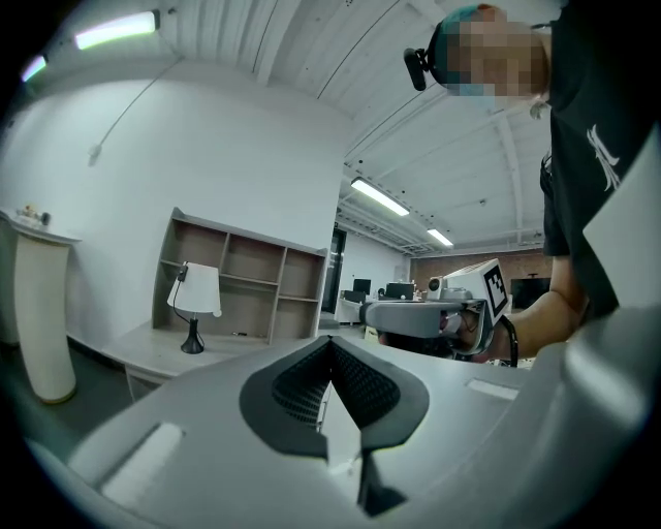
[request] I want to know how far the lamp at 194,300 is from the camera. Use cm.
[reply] I'd estimate 43.5 cm.
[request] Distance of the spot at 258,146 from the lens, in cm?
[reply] Somewhere near 88.0 cm.
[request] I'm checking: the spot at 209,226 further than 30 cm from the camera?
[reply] yes
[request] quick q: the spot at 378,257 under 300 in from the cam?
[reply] yes
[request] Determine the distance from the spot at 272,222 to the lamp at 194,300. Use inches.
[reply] It's about 24.6 in.
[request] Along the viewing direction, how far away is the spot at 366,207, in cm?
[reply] 333.5 cm from the camera.
